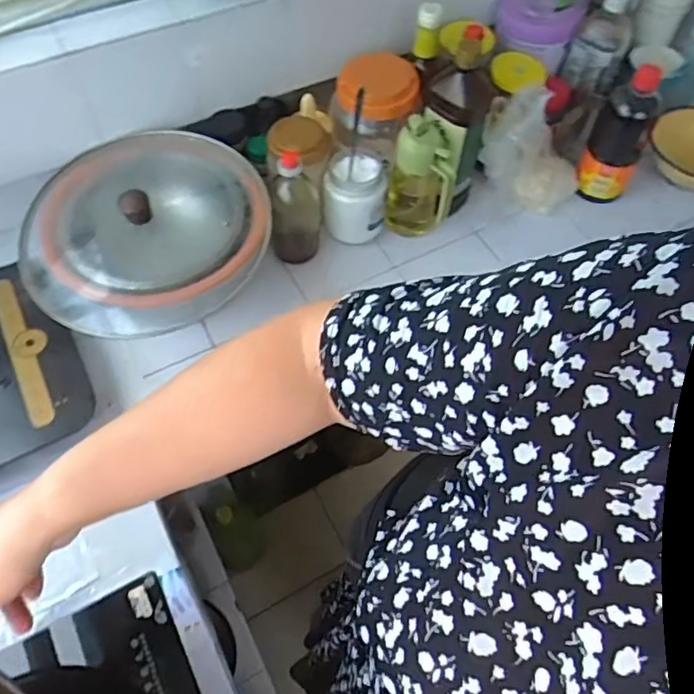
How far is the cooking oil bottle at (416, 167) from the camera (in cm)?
87.0
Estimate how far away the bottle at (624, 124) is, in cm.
89.6
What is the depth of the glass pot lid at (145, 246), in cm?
76.3
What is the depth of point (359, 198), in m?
0.83
